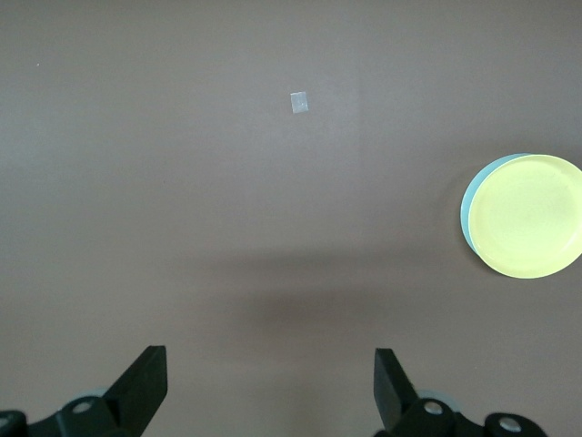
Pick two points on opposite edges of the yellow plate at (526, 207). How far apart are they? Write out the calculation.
Physical span ≈ 19.0 cm
Edges: (525, 156), (525, 278)
Span in pixels = 278 - 156 = 122 px
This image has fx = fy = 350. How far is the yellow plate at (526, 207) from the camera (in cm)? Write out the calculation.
Depth = focal length · physical span / span in pixels = 350 · 19.0 / 122 = 54.5 cm
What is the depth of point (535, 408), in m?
0.591
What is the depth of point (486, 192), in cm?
53.8
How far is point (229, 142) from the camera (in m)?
0.557
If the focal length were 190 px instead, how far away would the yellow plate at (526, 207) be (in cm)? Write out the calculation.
Depth = focal length · physical span / span in pixels = 190 · 19.0 / 122 = 29.6 cm
